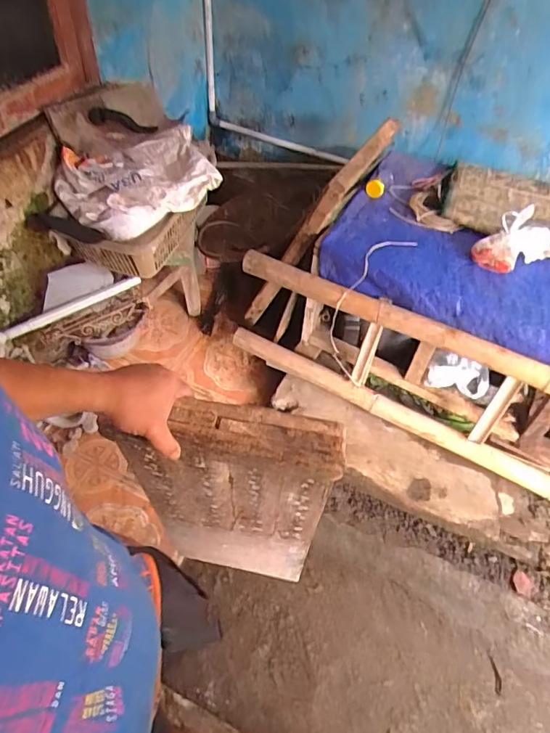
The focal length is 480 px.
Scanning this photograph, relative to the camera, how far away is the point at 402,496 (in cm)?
145.4

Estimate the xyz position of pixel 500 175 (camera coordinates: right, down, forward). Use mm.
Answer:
(743, -629, 1584)

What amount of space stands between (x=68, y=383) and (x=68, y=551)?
22.1cm

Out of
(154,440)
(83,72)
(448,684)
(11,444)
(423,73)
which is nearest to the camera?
(11,444)

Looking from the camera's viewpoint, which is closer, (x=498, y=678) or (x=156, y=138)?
(x=498, y=678)

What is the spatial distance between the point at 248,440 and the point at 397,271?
95.8 centimetres

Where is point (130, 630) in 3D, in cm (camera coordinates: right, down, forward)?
(-11.8, 21.5, 39.2)

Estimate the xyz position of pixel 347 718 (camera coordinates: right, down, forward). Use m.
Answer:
(0.181, 0.882, 1.204)

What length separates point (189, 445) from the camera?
559 millimetres

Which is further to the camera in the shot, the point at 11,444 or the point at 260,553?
the point at 260,553

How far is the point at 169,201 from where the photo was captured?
134.0 centimetres

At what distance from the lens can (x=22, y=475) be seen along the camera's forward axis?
27.4 centimetres

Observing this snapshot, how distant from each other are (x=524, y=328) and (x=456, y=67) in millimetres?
922

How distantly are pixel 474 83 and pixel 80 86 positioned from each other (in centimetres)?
125.0

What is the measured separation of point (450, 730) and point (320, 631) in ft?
1.266

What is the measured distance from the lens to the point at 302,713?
120.8cm

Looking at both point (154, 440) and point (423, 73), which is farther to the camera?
point (423, 73)

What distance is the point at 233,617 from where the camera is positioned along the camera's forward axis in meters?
1.325

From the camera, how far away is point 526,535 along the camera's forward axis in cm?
139.0

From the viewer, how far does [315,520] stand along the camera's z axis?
0.809 meters

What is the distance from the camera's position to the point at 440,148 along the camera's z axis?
179.9 centimetres

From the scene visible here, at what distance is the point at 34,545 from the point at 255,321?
1.618 meters

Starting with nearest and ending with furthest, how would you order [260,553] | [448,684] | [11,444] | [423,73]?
[11,444] < [260,553] < [448,684] < [423,73]
